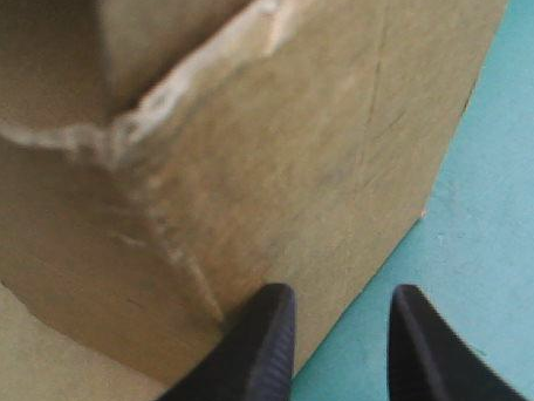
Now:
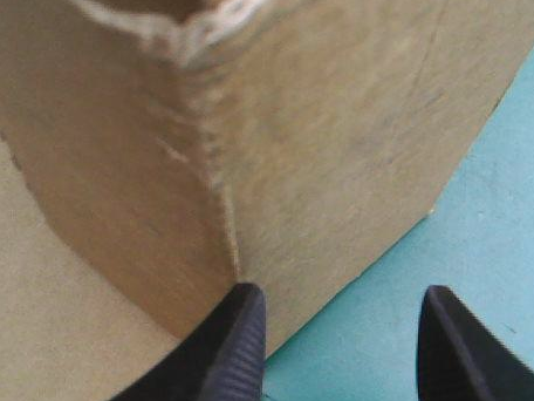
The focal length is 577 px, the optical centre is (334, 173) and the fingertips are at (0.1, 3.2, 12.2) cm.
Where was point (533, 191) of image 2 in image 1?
[491, 207]
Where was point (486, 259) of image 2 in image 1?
[450, 282]
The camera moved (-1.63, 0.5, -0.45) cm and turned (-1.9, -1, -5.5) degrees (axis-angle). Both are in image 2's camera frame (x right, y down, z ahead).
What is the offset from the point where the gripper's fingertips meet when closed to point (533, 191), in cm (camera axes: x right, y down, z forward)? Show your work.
In image 1: (491, 207)
Lens distortion: small
Corrected for the turn = (491, 207) rotated by (1.9, 1, 5.5) degrees = (498, 203)
Disparity in x = 498 − 533 = -35 px
Pixels from centre = 498 − 334 = 164 px
Depth = (focal length × move right − pixels from centre × move ahead) ÷ disparity = (577 × (-1.63) − 164 × (-0.45)) ÷ (-35) = (-940.51 − (-73.8)) ÷ (-35) = -866.71 ÷ (-35) = 24.8 cm
Right of the camera = (x − centre x) × depth ÷ focal length = (533 − 334) × 24.8 ÷ 577 = 8.6 cm
Down from the camera = (y − centre y) × depth ÷ focal length = (191 − 173) × 24.8 ÷ 577 = 0.8 cm
Offset = (right, down, depth) − fingertips = (8.6, 0.8, 24.8) − (0.1, 3.2, 12.2) = (8.5, -2.4, 12.6) cm
Would the fingertips close on that exact spot? no
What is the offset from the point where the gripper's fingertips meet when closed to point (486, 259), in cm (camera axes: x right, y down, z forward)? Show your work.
In image 1: (450, 282)
Lens distortion: small
Corrected for the turn = (450, 282) rotated by (1.9, 1, 5.5) degrees = (450, 274)
Disparity in x = 450 − 486 = -36 px
Pixels from centre = 450 − 334 = 116 px
Depth = (focal length × move right − pixels from centre × move ahead) ÷ disparity = (577 × (-1.63) − 116 × (-0.45)) ÷ (-36) = (-940.51 − (-52.2)) ÷ (-36) = -888.31 ÷ (-36) = 24.7 cm
Right of the camera = (x − centre x) × depth ÷ focal length = (486 − 334) × 24.7 ÷ 577 = 6.5 cm
Down from the camera = (y − centre y) × depth ÷ focal length = (259 − 173) × 24.7 ÷ 577 = 3.7 cm
Offset = (right, down, depth) − fingertips = (6.5, 3.7, 24.7) − (0.1, 3.2, 12.2) = (6.4, 0.5, 12.5) cm
Would the fingertips close on that exact spot? no
